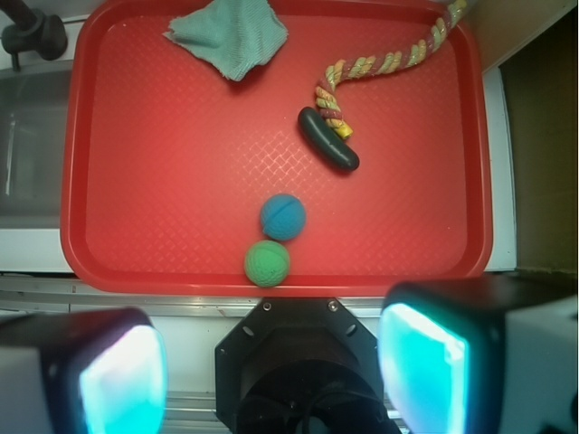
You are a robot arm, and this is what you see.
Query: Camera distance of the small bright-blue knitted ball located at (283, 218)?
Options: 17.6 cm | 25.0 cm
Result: 25.0 cm
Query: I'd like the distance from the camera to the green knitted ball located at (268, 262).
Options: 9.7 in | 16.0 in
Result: 9.7 in
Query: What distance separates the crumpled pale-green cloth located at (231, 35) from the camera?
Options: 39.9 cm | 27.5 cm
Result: 27.5 cm
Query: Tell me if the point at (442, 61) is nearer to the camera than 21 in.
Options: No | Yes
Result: Yes
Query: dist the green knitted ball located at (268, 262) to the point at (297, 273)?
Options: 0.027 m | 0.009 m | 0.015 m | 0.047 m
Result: 0.047 m
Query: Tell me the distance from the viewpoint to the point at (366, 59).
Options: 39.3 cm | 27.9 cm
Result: 27.9 cm
